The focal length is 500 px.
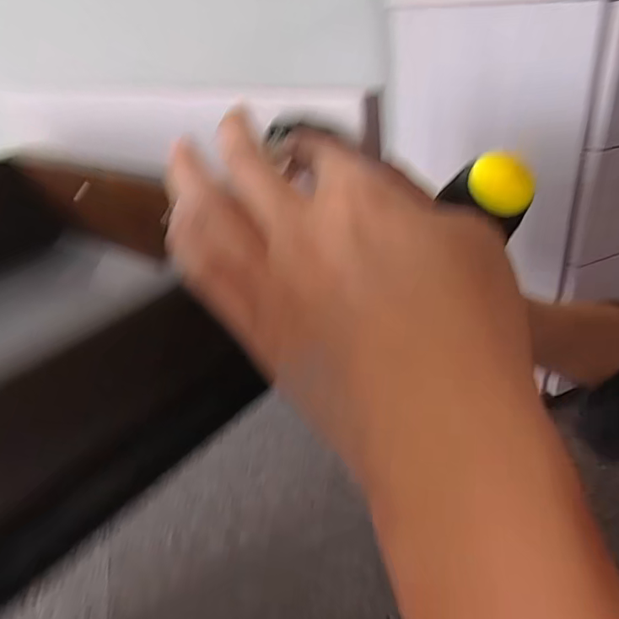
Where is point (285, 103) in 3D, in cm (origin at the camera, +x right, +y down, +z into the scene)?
(-1.0, -8.8, 21.5)

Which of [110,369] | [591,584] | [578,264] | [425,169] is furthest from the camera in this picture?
[425,169]

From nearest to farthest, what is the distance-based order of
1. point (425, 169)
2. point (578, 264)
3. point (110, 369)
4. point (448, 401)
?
1. point (448, 401)
2. point (110, 369)
3. point (578, 264)
4. point (425, 169)

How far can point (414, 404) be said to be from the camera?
12.8cm

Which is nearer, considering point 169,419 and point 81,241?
point 169,419

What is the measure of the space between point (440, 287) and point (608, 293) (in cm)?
56.4

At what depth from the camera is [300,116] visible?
21.3 cm

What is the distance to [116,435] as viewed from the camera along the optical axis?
18.0 centimetres

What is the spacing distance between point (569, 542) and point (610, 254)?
55.6 cm

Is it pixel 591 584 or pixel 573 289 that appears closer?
pixel 591 584

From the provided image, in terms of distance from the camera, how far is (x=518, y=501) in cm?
11.2

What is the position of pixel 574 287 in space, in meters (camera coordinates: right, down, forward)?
(0.307, -0.025, 0.567)

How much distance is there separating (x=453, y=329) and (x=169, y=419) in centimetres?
11.3

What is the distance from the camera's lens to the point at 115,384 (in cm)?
18.3

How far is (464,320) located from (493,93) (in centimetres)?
59.4

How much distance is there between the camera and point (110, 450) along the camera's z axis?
0.583 feet

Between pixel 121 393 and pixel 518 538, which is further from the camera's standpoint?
pixel 121 393

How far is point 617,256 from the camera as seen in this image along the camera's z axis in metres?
0.571

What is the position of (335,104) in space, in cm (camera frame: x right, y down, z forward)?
(1.0, -8.3, 20.1)

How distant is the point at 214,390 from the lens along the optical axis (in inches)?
7.83

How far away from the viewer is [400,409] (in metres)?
0.128

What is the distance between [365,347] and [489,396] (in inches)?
1.34
